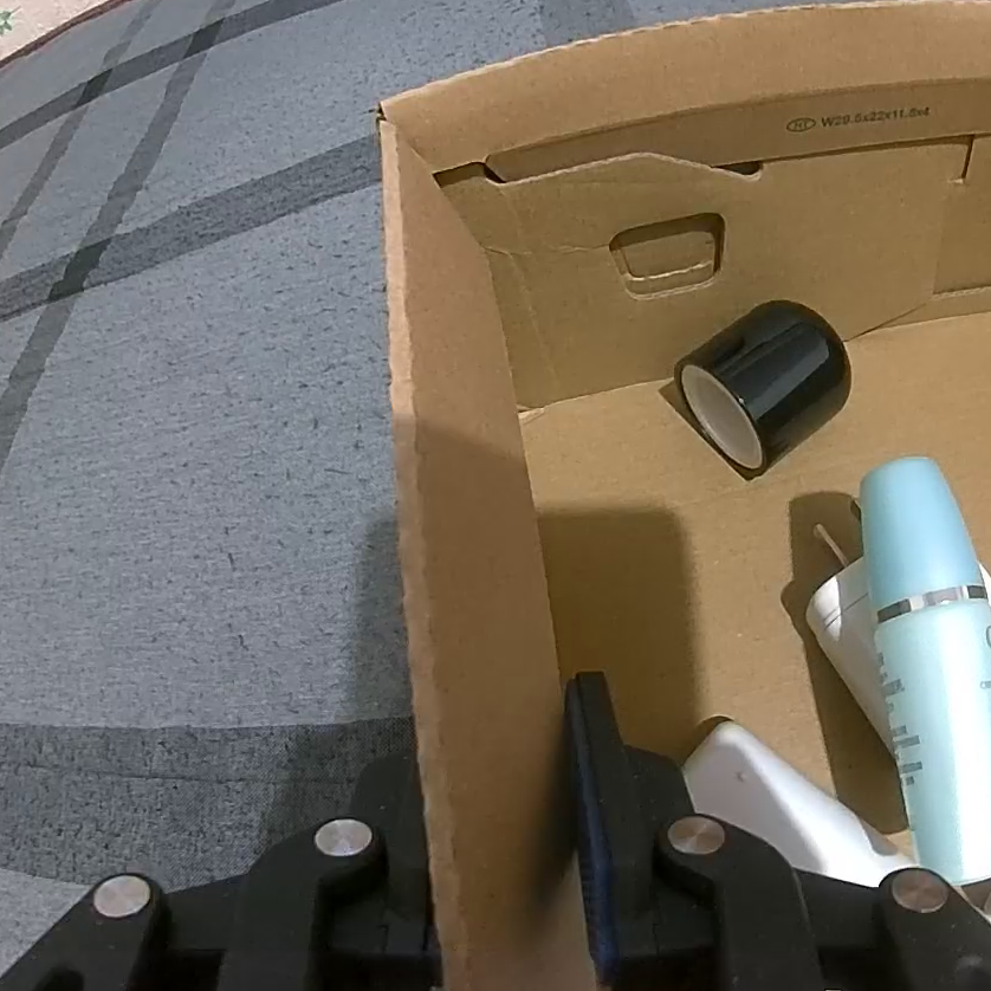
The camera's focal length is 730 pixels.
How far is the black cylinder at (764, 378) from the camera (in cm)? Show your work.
True size ~ 3.3 cm
Endpoints: (720, 332), (808, 424)
Apparent size = sqrt((808 - 720)**2 + (424 - 332)**2) = 127 px
Depth = focal length * true size / apparent size = 730 * 3.3 / 127 = 19.0 cm
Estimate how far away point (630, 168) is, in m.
0.16
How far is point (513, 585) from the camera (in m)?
0.12
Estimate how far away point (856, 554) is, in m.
0.18
